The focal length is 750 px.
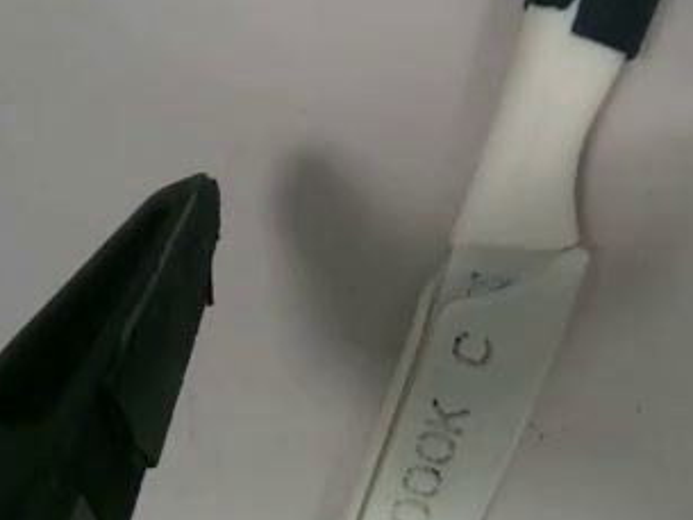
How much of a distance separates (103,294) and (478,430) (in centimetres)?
8.1

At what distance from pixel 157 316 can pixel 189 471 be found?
0.077 meters

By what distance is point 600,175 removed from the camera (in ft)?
0.491

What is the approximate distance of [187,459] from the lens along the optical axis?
0.551 feet

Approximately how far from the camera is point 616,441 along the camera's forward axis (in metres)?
0.153

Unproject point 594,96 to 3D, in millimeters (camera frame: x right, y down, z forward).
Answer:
(47, -31, 135)

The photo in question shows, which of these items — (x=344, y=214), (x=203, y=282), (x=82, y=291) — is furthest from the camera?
(x=344, y=214)

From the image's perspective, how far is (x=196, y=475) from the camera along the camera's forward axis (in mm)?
168

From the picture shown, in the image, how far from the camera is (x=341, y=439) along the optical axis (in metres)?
0.162

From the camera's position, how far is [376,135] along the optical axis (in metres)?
0.157

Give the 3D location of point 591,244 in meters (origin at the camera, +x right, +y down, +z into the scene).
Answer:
(0.052, -0.003, 0.151)

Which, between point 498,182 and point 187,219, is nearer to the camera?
point 187,219

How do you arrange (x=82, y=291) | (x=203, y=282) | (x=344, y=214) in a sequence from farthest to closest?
(x=344, y=214)
(x=203, y=282)
(x=82, y=291)

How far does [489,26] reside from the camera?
152 mm

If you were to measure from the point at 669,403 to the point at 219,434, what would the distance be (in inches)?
3.80

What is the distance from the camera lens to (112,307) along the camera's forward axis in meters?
0.097

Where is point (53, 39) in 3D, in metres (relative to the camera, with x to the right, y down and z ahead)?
(-0.062, -0.048, 0.167)

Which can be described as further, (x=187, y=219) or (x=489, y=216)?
(x=489, y=216)

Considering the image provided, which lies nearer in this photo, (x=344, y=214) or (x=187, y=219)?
(x=187, y=219)

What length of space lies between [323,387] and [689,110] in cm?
9.7

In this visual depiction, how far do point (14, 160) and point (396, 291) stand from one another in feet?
0.287

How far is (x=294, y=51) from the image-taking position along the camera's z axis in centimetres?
15.9
